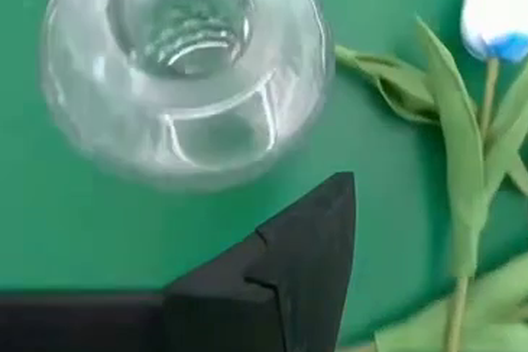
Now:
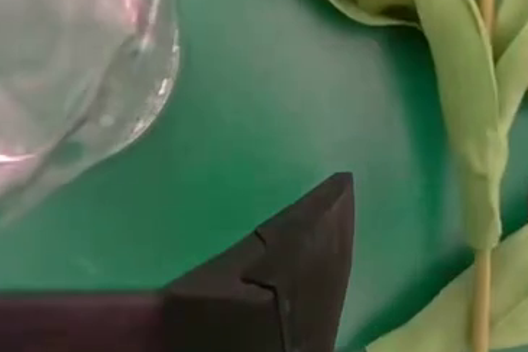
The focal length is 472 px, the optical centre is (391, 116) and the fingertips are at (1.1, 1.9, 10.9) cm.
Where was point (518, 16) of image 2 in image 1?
[503, 126]
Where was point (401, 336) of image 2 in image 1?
[400, 328]
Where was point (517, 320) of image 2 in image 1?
[480, 336]
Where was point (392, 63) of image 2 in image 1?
[421, 150]
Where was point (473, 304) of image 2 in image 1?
[450, 318]
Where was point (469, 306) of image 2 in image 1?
[447, 318]
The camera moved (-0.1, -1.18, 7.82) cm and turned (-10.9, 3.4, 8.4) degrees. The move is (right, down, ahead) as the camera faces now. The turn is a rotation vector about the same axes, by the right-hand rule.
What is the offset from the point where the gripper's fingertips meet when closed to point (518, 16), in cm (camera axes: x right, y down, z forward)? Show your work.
In image 1: (503, 126)
Lens distortion: small
With the camera's turn undone = (503, 126) rotated by (10.9, -3.4, -8.4) degrees = (469, 22)
Parallax in x = 469 − 518 = -49 px
Pixels from centre = 469 − 391 = 78 px
Depth = (focal length × move right − pixels from centre × move ahead) ÷ parallax = (472 × (-0.1) − 78 × 7.82) ÷ (-49) = (-47.2 − 609.96) ÷ (-49) = -657.16 ÷ (-49) = 13.4 cm
Right of the camera = (x − centre x) × depth ÷ focal length = (518 − 391) × 13.4 ÷ 472 = 3.6 cm
Down from the camera = (y − centre y) × depth ÷ focal length = (16 − 116) × 13.4 ÷ 472 = -2.8 cm
From the fingertips = (right, down, depth) − fingertips = (3.6, -2.8, 13.4) − (1.1, 1.9, 10.9) = (2.5, -4.7, 2.5) cm
Is that point where the fingertips would close? no
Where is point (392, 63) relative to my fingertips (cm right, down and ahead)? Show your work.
In image 1: (421, 150)
Lens distortion: small
With the camera's turn undone = (421, 150) rotated by (10.9, -3.4, -8.4) degrees = (391, 57)
Parallax in y = 57 − 63 = -6 px, too small to triangulate
Depth ≈ 14.8 cm
Right of the camera = (x − centre x) × depth ÷ focal length = (392 − 391) × 14.8 ÷ 472 = 0.0 cm
Down from the camera = (y − centre y) × depth ÷ focal length = (63 − 116) × 14.8 ÷ 472 = -1.7 cm
From the fingertips = (right, down, depth) − fingertips = (0.0, -1.7, 14.8) − (1.1, 1.9, 10.9) = (-1.1, -3.6, 3.9) cm
Is that point where the fingertips would close? no
